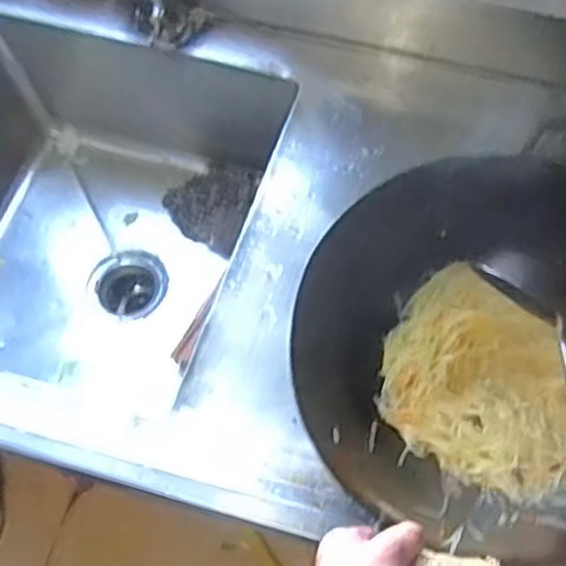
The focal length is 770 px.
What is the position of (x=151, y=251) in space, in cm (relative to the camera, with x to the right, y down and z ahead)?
(-19.4, -4.4, 121.5)

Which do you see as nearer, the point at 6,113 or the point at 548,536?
the point at 548,536

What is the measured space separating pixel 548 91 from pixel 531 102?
25 mm

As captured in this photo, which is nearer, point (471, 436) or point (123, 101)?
point (471, 436)

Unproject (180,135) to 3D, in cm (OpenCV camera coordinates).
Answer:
(-15.8, -23.0, 128.4)

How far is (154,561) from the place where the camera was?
1.716 m

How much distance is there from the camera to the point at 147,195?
1239 millimetres

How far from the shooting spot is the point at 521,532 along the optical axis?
0.662 meters

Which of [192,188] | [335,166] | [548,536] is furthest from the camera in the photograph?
[192,188]

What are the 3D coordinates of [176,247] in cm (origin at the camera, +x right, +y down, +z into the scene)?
(-15.5, -5.1, 120.2)

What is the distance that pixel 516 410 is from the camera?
740mm

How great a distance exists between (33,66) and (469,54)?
0.673 m

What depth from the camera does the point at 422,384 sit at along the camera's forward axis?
0.757m

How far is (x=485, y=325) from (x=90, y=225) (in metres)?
0.699

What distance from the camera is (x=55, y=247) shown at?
1256 mm

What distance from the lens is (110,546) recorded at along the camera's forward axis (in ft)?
5.614

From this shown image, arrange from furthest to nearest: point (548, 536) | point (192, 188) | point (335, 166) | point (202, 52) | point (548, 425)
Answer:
point (192, 188), point (202, 52), point (335, 166), point (548, 425), point (548, 536)

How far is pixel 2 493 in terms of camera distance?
66.79 inches

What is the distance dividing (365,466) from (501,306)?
229 millimetres

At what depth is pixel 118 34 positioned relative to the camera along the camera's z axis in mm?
1045

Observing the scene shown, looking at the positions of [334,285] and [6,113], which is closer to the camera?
[334,285]

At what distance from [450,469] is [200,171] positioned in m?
0.692

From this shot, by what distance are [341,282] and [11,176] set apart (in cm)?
78.4
